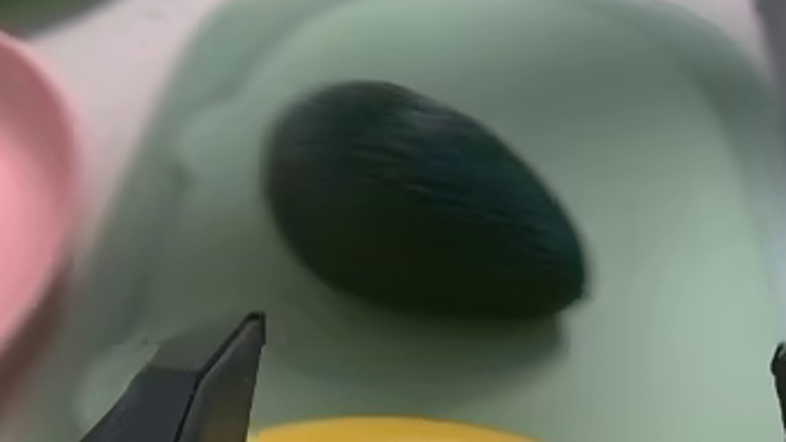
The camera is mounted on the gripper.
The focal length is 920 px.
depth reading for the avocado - 20 cm
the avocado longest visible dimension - 8 cm
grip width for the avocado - 5 cm
